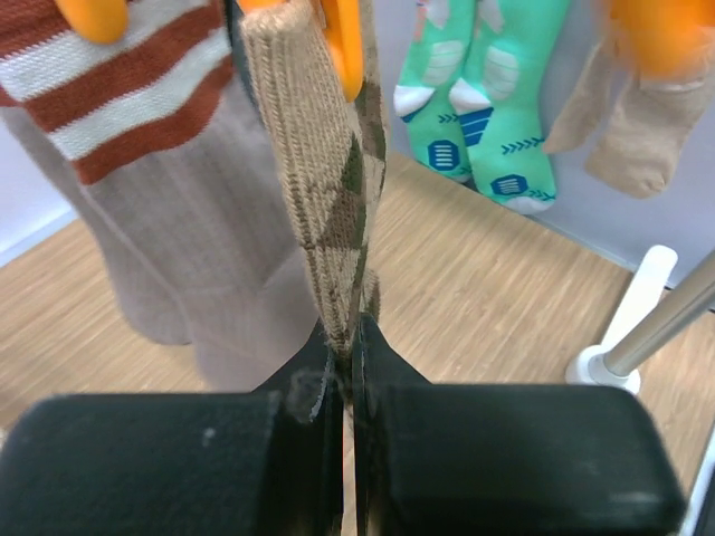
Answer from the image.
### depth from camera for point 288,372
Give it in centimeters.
About 9.3 cm

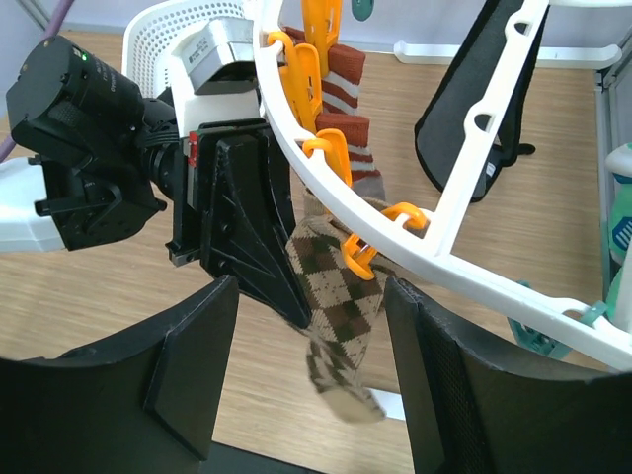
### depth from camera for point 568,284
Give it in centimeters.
About 52.9 cm

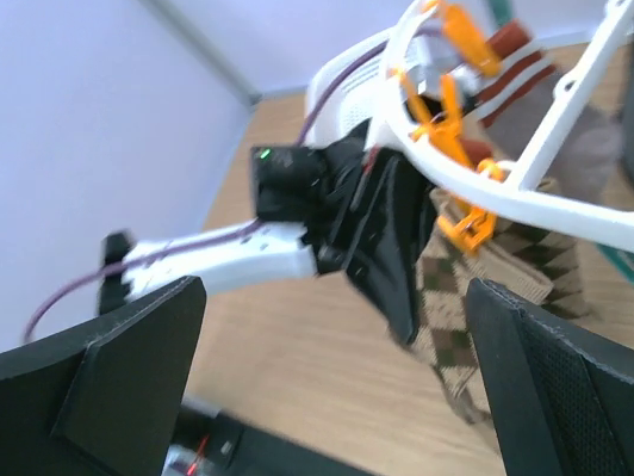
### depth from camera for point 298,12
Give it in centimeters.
About 92.2 cm

